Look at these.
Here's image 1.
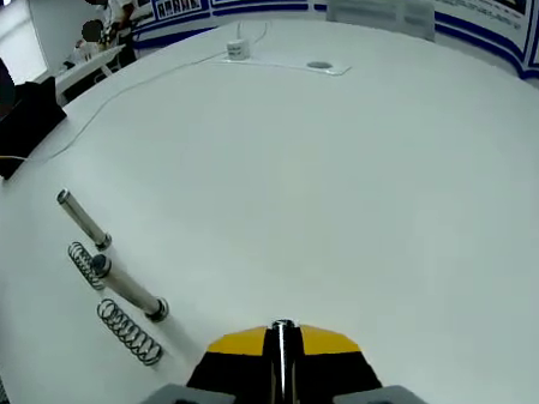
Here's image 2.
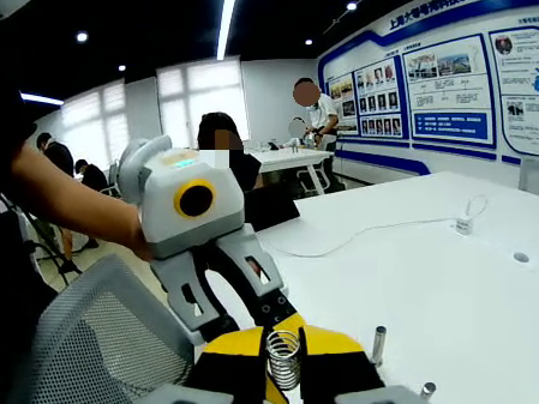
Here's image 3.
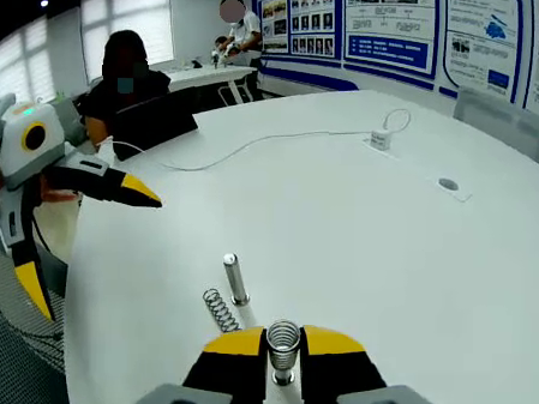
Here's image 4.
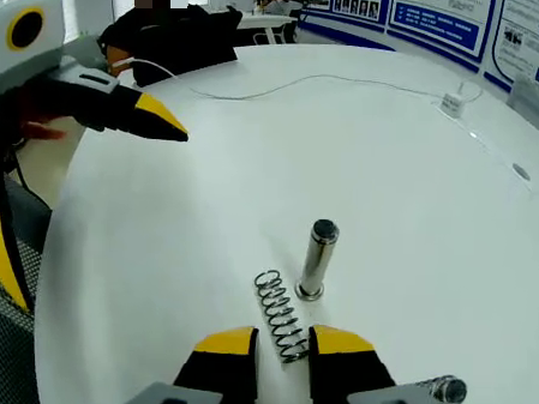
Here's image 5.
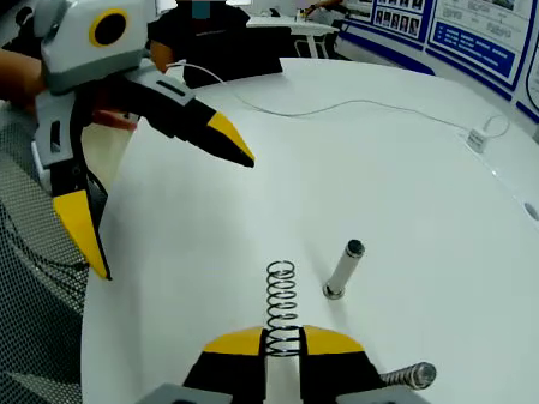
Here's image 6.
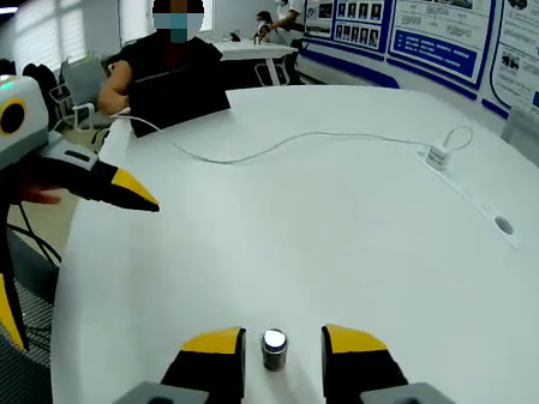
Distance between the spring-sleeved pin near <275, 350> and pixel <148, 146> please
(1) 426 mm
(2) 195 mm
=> 1
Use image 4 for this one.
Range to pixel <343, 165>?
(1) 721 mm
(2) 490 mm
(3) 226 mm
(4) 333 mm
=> 3
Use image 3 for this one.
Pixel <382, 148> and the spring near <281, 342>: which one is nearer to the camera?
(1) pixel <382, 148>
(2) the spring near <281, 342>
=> 2
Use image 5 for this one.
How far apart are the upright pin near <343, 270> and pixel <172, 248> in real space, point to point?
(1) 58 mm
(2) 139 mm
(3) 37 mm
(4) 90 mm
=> 2
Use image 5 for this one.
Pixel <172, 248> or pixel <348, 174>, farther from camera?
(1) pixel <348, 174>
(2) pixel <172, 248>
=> 1
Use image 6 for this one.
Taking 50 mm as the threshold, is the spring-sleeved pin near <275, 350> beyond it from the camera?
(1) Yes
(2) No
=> 1
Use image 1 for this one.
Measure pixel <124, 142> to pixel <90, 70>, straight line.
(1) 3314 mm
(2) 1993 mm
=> 2
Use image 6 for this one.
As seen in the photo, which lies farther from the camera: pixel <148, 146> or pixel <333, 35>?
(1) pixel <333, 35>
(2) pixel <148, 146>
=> 1
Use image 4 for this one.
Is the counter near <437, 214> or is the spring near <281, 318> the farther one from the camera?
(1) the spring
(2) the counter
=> 2
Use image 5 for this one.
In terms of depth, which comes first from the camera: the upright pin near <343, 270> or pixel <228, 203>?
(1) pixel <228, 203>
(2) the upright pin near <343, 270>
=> 2
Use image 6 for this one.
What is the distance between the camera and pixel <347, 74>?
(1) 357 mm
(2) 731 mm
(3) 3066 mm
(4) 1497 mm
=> 3
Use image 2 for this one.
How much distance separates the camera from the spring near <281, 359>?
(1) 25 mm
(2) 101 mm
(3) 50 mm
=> 2
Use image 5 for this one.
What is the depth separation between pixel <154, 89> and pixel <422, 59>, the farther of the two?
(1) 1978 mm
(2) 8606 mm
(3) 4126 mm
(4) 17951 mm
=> 1
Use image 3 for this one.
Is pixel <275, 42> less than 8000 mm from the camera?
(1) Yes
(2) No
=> 1
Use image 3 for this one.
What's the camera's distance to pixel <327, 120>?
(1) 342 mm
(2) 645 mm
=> 2
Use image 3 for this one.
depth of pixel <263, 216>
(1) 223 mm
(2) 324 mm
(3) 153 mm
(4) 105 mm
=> 2
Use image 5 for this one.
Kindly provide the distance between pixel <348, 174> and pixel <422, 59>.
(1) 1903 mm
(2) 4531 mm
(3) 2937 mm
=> 3
